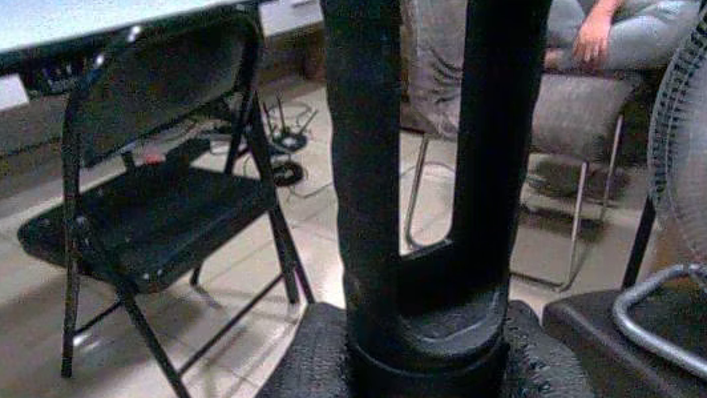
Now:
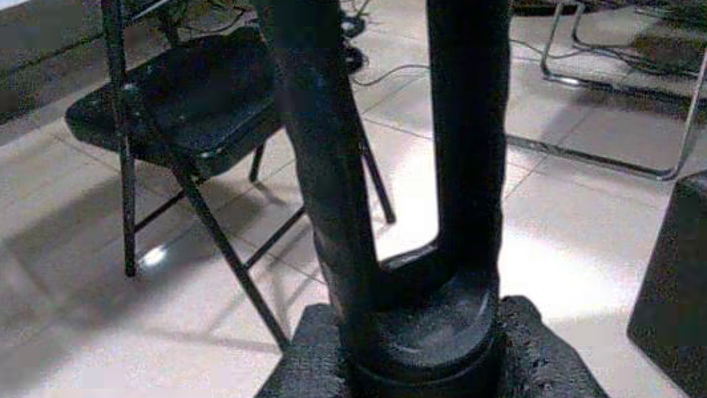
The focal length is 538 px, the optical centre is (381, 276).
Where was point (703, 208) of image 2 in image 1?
[564, 328]
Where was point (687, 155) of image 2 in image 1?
[578, 269]
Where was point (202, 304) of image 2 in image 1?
out of view
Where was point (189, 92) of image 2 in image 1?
[136, 216]
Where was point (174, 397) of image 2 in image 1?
out of view
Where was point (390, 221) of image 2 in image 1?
hidden
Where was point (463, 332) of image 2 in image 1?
moved
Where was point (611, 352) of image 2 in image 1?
out of view
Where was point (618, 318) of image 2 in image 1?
out of view
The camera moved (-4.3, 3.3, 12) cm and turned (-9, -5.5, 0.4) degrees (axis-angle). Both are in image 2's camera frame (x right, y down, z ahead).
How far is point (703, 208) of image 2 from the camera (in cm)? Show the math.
Match in image 1: (564, 328)
Lens distortion: small
With the camera's turn undone = (564, 328) rotated by (9, 5.5, -0.4) degrees = (623, 242)
Disparity in x = 623 - 703 = -80 px
Pixels from centre = 623 - 381 = 242 px
Depth = (focal length · move right - pixels from centre · move ahead) / disparity = (538 · (-4.3) - 242 · 12) / (-80) = (-2313.4 - 2904) / (-80) = -5217.4 / (-80) = 65.2 cm
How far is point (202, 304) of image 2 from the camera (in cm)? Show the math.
Match in image 1: out of view, so can't triangulate
Depth ≈ 100.3 cm
